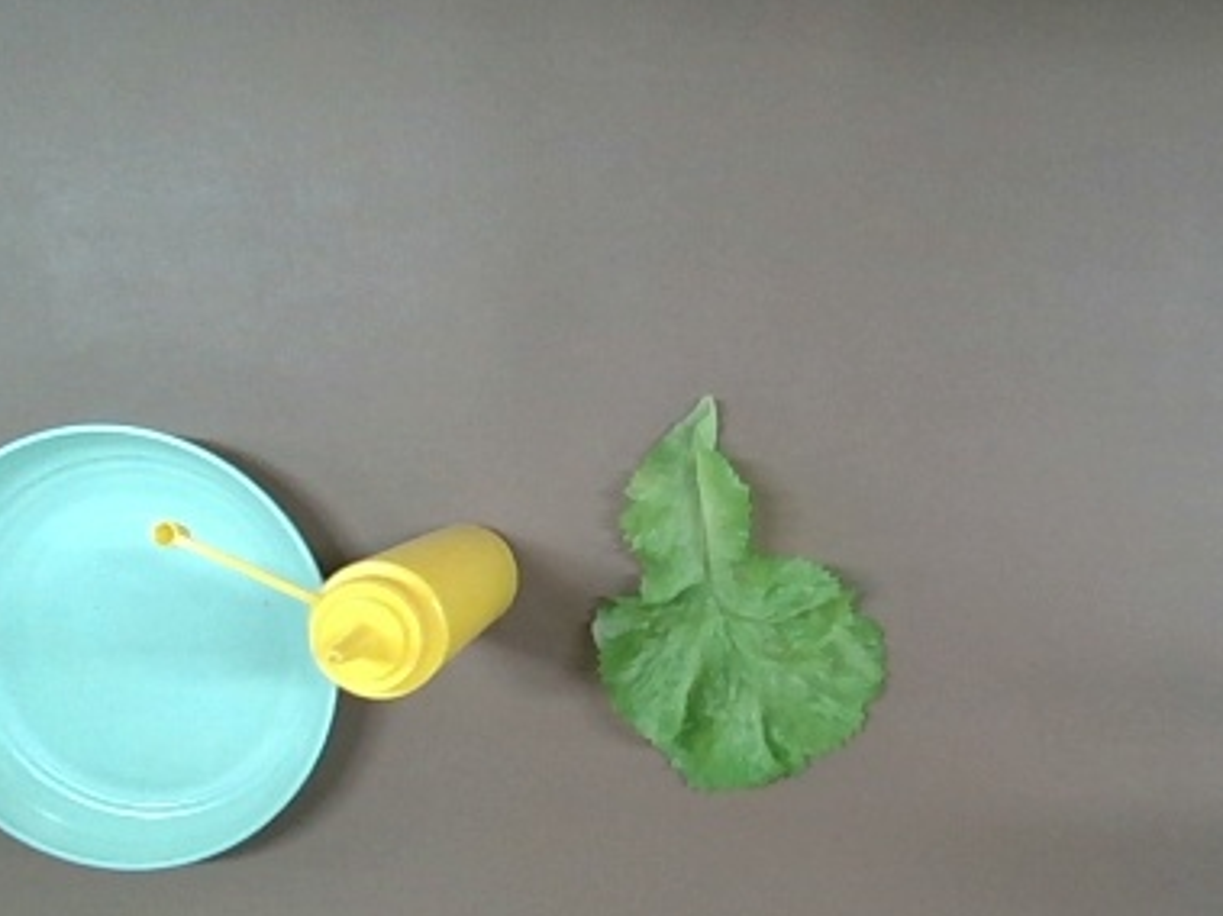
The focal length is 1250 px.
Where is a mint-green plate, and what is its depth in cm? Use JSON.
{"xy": [95, 682], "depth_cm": 56.2}
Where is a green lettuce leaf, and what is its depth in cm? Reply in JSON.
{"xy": [737, 633], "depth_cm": 55.2}
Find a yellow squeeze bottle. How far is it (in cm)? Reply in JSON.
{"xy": [411, 614], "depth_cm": 41.0}
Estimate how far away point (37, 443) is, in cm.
53.4
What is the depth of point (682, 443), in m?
0.545
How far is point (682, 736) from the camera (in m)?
0.560
